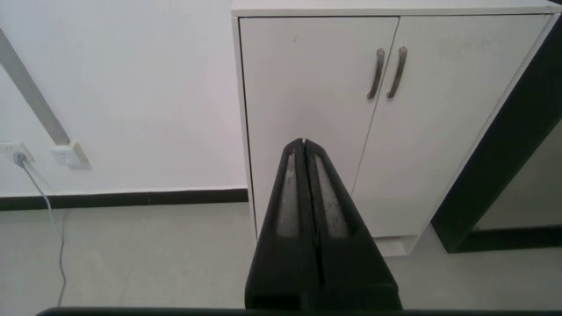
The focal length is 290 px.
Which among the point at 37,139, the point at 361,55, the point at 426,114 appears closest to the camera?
the point at 361,55

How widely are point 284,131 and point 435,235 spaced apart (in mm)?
868

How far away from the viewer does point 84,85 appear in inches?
32.27

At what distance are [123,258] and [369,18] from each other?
107.9 centimetres

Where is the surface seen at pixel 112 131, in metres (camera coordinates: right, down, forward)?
(-0.544, -0.099, 0.932)

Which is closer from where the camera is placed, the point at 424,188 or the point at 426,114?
the point at 426,114

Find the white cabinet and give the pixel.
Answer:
(306, 88)

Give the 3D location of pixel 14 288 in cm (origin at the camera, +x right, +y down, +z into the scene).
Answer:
(-88.9, 42.6, 95.6)

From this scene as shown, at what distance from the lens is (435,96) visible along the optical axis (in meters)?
0.581

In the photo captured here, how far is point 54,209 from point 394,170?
1.310 meters

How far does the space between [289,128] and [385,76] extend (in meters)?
0.208

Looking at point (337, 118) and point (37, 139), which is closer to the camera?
point (337, 118)

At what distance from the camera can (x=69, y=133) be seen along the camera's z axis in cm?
92.8

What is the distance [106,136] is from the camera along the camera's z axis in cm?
94.6

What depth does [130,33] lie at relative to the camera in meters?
0.733

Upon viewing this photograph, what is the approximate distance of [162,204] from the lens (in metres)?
1.184

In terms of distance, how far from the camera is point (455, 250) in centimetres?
104.0

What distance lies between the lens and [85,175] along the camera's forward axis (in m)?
1.057
